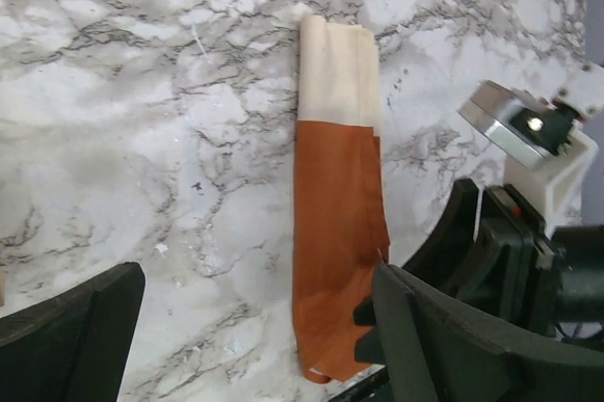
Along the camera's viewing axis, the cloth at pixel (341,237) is 0.329 meters out.
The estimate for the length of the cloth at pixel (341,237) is 0.291 meters.
